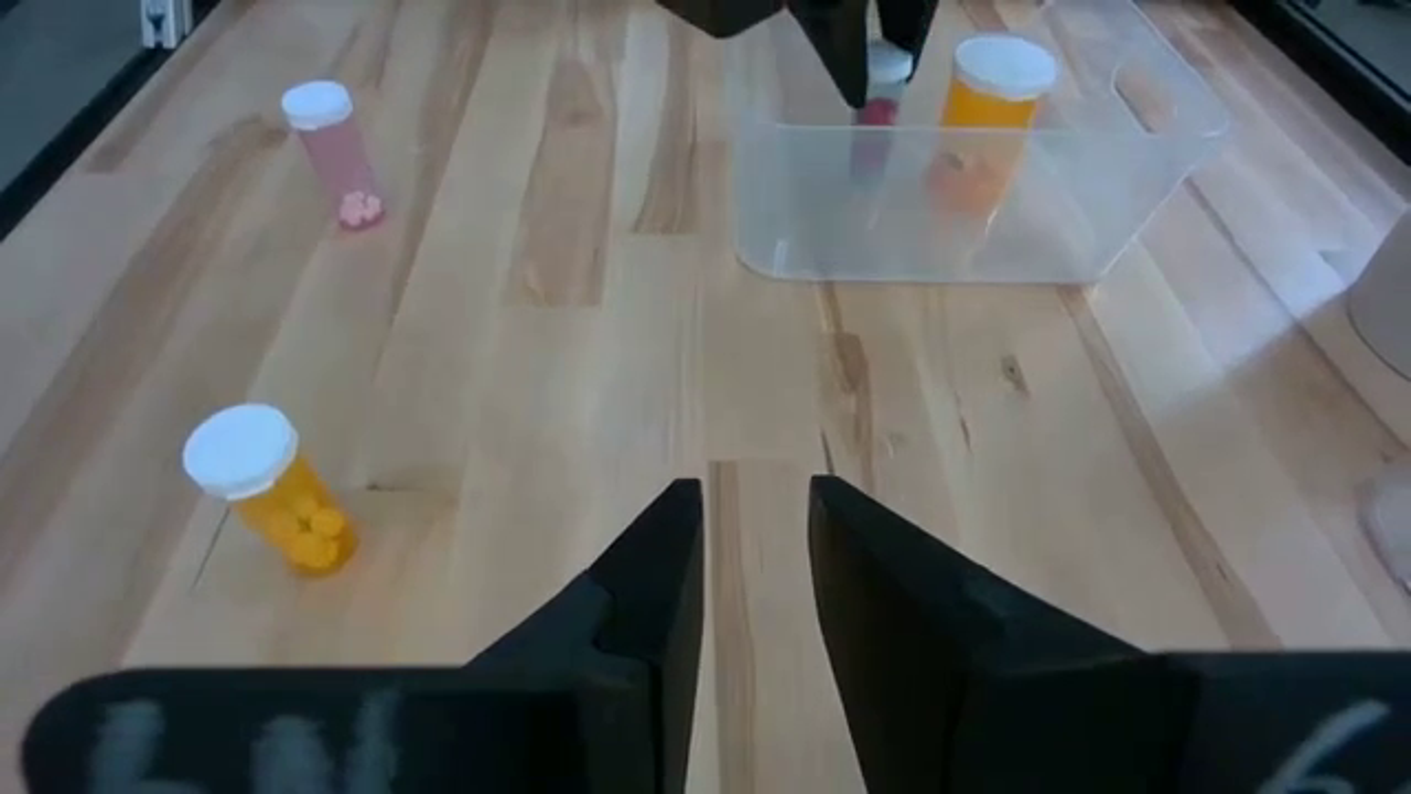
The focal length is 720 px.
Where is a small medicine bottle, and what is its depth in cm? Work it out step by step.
Location: (248, 466)
Edges: (244, 521), (305, 461)
Size in the image = √((305 - 244)² + (521 - 461)²) = 86 px
True size ≈ 2.3 cm
Depth = focal length · true size / size in the image = 720 · 2.3 / 86 = 19.3 cm
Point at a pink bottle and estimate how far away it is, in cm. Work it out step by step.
Location: (316, 102)
Edges: (314, 165), (363, 141)
Size in the image = √((363 - 314)² + (165 - 141)²) = 55 px
True size ≈ 2.4 cm
Depth = focal length · true size / size in the image = 720 · 2.4 / 55 = 31.4 cm
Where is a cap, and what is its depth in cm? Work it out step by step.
Location: (1006, 67)
Edges: (955, 68), (1057, 68)
Size in the image = 1057 - 955 = 102 px
True size ≈ 4.5 cm
Depth = focal length · true size / size in the image = 720 · 4.5 / 102 = 31.8 cm
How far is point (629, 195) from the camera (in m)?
0.359
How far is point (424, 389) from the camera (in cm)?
27.8
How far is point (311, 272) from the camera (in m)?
0.317
